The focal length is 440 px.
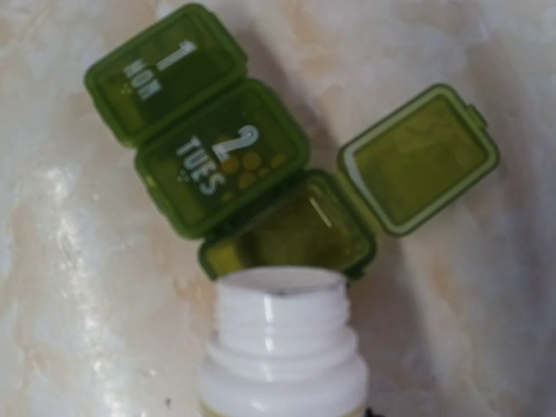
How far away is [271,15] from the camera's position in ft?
0.465

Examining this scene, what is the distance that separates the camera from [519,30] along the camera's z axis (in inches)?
5.55

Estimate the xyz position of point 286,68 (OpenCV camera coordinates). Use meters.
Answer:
(0.004, -0.045, 0.139)

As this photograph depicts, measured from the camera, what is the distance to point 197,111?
11.3 centimetres

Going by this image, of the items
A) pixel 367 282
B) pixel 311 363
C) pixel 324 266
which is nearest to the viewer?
pixel 311 363

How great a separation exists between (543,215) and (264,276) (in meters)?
0.101

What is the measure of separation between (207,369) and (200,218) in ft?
0.133

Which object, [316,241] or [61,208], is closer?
[316,241]

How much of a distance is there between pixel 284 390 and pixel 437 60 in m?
0.118

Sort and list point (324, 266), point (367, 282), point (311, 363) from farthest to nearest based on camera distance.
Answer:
point (367, 282), point (324, 266), point (311, 363)

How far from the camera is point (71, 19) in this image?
0.143 metres

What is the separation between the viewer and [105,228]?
132mm

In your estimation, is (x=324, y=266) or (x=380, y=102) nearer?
(x=324, y=266)

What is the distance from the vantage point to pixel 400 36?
14.0 cm

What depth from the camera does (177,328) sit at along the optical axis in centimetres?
12.8

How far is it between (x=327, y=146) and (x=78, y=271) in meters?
0.086

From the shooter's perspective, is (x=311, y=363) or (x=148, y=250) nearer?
(x=311, y=363)

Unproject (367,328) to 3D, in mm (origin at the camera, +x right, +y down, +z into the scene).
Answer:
(28, 36, 127)

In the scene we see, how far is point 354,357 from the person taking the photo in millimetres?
79

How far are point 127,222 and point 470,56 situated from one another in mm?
126

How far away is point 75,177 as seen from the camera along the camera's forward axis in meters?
0.135

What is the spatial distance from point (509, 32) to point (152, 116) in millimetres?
125

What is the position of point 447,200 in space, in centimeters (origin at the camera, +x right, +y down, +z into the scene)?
(4.6, -0.2, 11.3)
